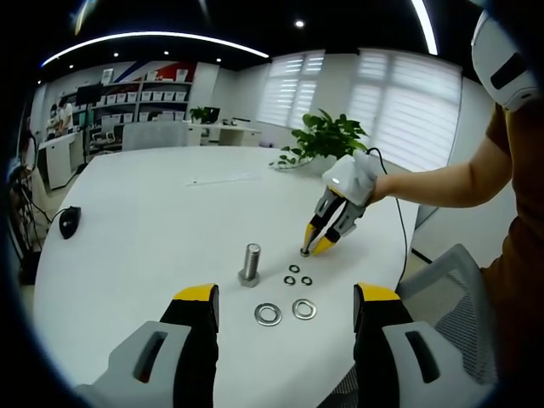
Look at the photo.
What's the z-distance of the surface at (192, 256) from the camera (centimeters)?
From where the picture was taken, the surface at (192, 256) is about 26 centimeters away.
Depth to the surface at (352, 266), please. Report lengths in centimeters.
Relative to the camera, the surface at (352, 266) sits at a depth of 34 centimeters.
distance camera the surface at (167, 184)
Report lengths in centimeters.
The distance between the lens and the surface at (167, 184) is 47 centimeters.
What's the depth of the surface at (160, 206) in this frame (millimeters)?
The depth of the surface at (160, 206) is 358 millimeters.
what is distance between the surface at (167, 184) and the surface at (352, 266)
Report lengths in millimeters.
From the surface at (167, 184) to the surface at (352, 266) it is 544 millimeters.
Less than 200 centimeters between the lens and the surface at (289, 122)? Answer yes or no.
No
